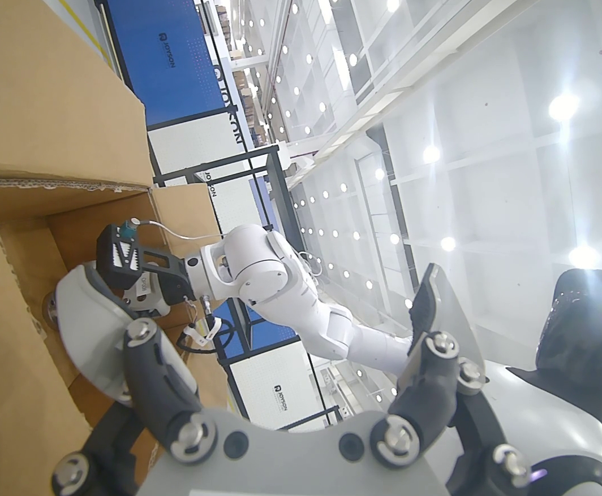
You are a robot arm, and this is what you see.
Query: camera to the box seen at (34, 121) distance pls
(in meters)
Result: About 0.15m.
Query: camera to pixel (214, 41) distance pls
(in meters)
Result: About 2.81m.
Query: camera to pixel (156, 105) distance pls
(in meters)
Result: About 2.77m.
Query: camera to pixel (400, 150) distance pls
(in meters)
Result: About 5.84m.
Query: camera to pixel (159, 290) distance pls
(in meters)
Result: About 0.34m.
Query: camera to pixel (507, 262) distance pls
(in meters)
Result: About 4.49m.
